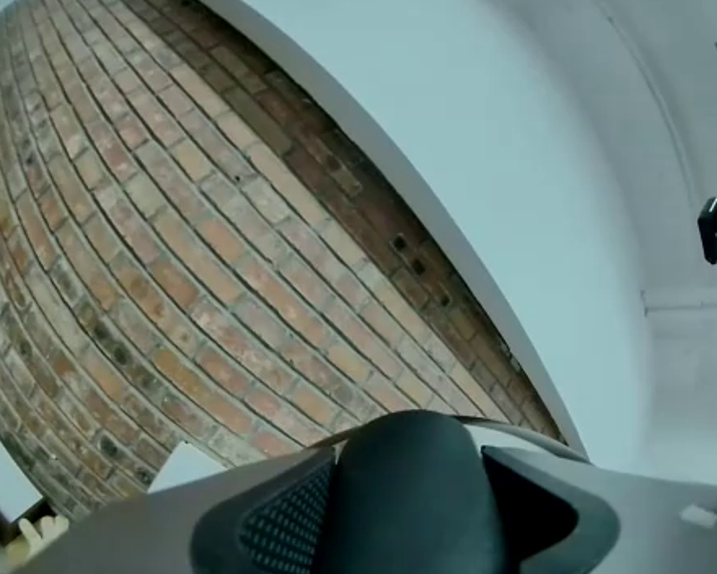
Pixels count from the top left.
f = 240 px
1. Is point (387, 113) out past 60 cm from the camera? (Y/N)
N
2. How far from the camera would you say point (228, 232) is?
48.4 cm
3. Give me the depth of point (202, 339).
43.8 cm
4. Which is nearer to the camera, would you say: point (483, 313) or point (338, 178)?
point (338, 178)
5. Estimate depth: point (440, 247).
58.5 cm
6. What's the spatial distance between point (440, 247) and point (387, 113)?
31.9 cm
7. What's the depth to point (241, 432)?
42.9 cm
